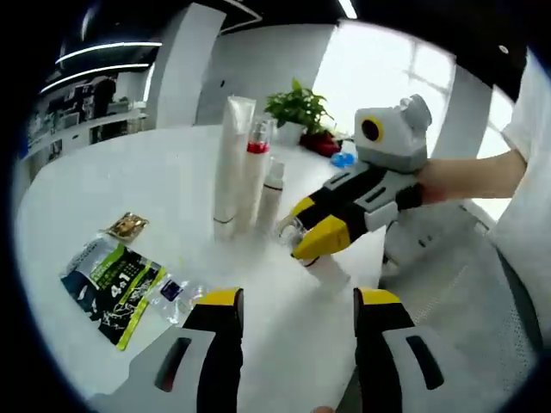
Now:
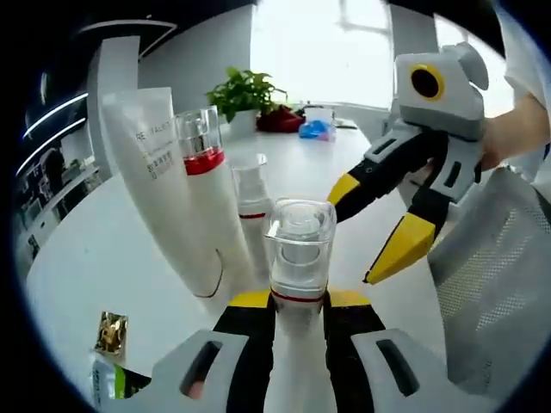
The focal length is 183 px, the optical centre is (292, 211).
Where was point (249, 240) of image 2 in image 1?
[262, 202]
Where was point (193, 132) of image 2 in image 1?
[256, 129]
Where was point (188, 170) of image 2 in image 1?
[247, 148]
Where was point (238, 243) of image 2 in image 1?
[253, 204]
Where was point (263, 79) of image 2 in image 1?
[319, 102]
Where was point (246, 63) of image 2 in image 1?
[312, 78]
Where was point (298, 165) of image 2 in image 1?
[317, 182]
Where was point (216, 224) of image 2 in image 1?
[248, 185]
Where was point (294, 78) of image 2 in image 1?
[349, 109]
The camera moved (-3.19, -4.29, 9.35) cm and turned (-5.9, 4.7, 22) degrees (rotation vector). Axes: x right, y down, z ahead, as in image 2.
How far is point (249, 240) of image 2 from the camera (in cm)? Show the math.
In image 1: (262, 202)
Lens distortion: small
Without the rotation = (262, 202) rotated by (5.9, -4.7, -22) degrees = (242, 198)
Disparity in y = 198 - 240 = -42 px
Pixels from centre = 198 - 211 = -13 px
Depth = (focal length * move down - pixels from centre * move ahead) / disparity = (183 * (-4.29) - (-13) * 9.35) / (-42) = (-785.07 - (-121.55)) / (-42) = -663.52 / (-42) = 15.8 cm
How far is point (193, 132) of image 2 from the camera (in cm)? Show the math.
In image 1: (256, 129)
Lens distortion: too large to triangulate
Estimated depth: about 11.0 cm
